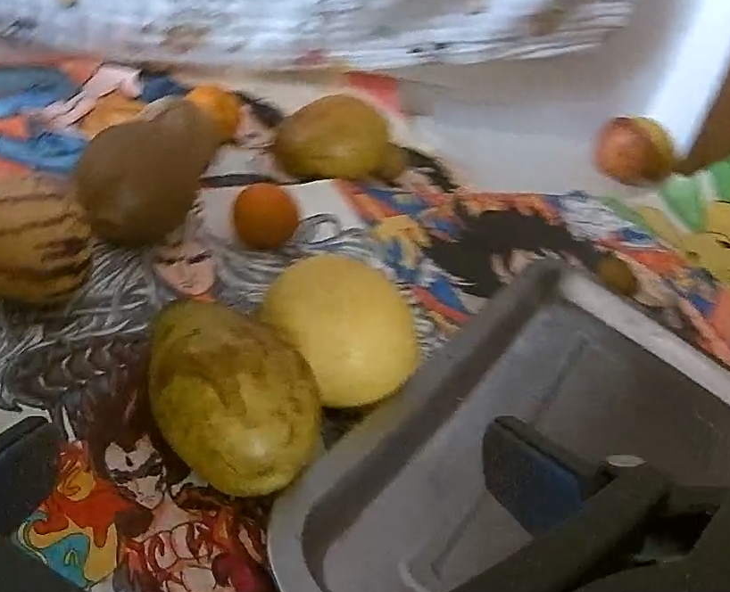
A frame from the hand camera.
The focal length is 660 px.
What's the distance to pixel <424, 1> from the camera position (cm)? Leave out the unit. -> 46.5
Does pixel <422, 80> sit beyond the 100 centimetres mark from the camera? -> no
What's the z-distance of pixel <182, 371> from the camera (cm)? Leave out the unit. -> 19.0
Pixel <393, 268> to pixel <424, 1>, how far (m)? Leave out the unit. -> 0.237
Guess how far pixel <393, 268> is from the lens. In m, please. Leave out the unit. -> 0.349
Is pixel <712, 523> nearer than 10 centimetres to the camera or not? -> yes
